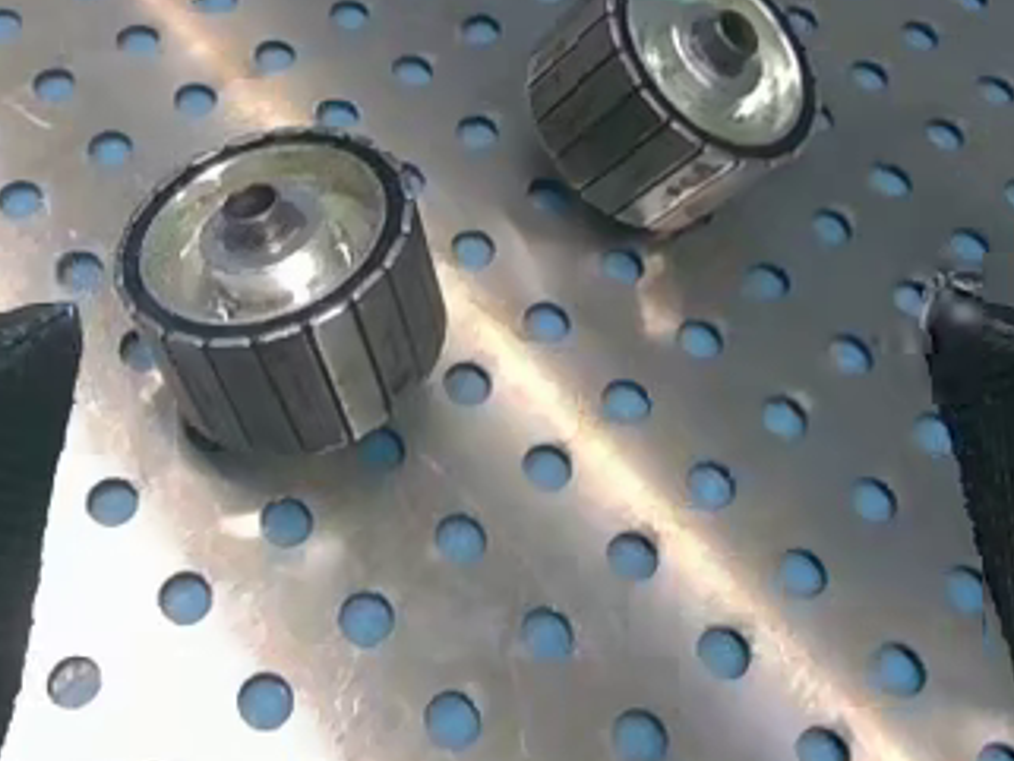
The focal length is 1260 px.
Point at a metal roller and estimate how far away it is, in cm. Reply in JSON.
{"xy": [273, 266], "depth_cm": 15.1}
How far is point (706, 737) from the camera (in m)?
0.151
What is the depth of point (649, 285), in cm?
19.0
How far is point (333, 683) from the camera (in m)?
0.150
